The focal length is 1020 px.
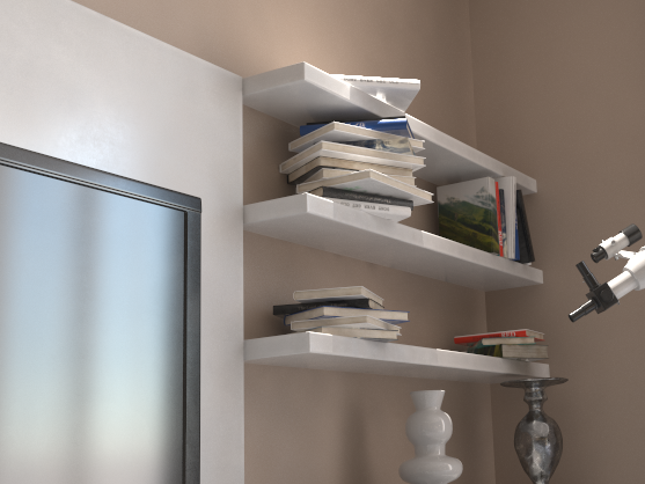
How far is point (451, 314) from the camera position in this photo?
11.0 feet

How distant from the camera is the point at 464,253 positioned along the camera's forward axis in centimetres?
302

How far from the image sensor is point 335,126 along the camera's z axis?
2.56 m

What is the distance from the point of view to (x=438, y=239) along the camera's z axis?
290 centimetres

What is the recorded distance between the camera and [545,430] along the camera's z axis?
3055 millimetres

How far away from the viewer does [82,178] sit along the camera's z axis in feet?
6.38

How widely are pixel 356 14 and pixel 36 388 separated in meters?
1.74

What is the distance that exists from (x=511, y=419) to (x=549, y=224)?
2.26ft

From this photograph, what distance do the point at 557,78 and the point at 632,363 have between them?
1.05 meters

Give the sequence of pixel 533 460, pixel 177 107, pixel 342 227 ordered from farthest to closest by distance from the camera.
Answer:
pixel 533 460 > pixel 342 227 > pixel 177 107

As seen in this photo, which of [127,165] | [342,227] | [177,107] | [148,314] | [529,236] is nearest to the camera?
[148,314]

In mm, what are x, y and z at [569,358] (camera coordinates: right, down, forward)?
(826, 394, 3356)

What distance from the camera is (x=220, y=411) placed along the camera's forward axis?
2.35 m

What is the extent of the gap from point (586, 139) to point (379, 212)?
1156 millimetres

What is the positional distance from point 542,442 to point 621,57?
4.46 feet

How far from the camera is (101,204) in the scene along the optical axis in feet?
6.50

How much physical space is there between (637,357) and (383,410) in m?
0.89

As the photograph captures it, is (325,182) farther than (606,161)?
No

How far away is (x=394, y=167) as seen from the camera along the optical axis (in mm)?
2687

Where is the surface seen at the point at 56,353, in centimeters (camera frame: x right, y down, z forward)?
(-45, 19, 185)

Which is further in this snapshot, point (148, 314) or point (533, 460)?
point (533, 460)

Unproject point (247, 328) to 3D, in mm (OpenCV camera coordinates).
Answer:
(-177, 209, 2538)

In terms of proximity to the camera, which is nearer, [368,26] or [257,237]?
[257,237]
